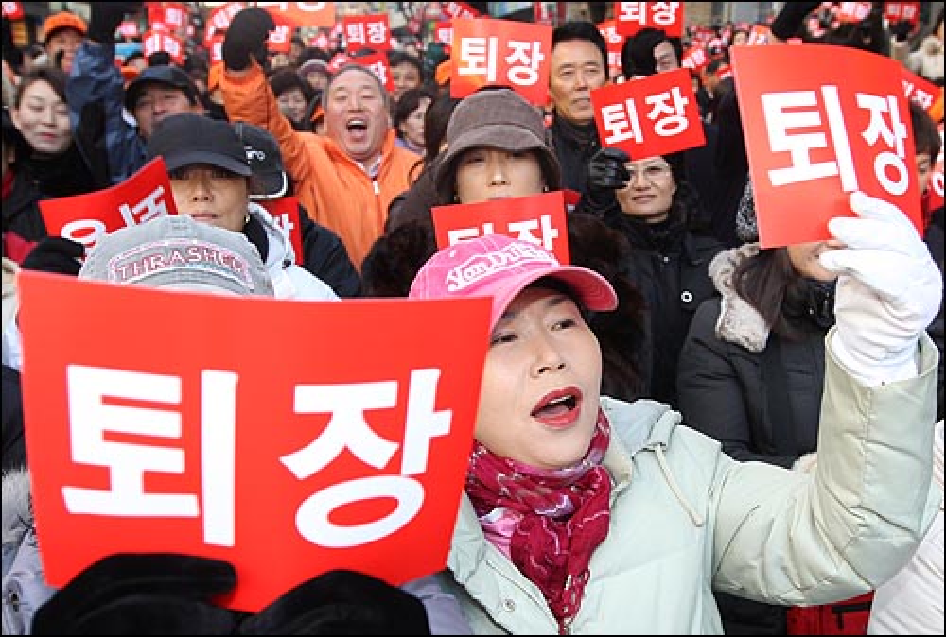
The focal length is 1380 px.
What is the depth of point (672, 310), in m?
2.767
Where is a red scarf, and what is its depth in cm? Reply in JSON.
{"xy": [549, 516], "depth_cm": 161.5}
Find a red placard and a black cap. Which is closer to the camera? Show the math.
Red placard: at (246, 428), depth ~ 132.3 cm
Black cap: at (197, 144), depth ~ 259.6 cm
Compare the depths: 132.3 < 259.6
Closer: red placard
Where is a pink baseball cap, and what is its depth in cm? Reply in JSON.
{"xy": [504, 275], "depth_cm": 166.9}
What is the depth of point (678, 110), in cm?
303.9
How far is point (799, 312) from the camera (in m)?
2.266
